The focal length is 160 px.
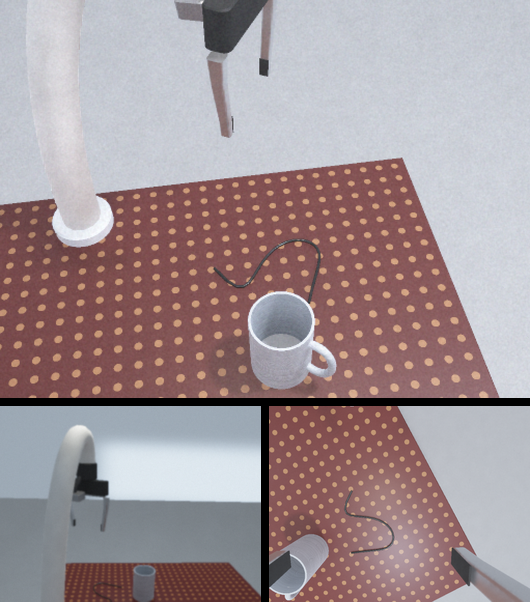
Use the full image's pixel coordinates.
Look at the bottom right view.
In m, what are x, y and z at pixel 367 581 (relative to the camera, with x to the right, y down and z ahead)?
(-0.080, 0.191, 0.400)

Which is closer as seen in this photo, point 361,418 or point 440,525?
point 361,418

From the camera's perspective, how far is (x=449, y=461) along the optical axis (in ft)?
3.512

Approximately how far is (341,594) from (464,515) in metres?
0.932

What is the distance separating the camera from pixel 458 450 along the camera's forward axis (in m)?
1.065

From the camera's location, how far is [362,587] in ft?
1.316

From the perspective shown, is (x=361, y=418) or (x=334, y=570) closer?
(x=361, y=418)

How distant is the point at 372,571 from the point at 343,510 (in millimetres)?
164

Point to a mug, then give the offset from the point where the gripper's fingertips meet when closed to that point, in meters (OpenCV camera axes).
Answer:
(310, 560), offset (-0.148, 0.069, 0.188)

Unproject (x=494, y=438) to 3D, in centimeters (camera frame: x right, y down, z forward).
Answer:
(59.3, -40.8, 107.0)

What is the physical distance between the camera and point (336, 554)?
0.387 metres

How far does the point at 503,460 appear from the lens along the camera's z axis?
1091 mm

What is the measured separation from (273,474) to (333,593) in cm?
31.7

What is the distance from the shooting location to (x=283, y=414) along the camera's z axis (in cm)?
34.1

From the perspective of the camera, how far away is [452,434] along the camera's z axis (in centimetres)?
105.0

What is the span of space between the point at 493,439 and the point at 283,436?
1139 mm

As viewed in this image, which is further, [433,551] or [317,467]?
[433,551]

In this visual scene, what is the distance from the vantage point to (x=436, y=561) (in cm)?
40.4
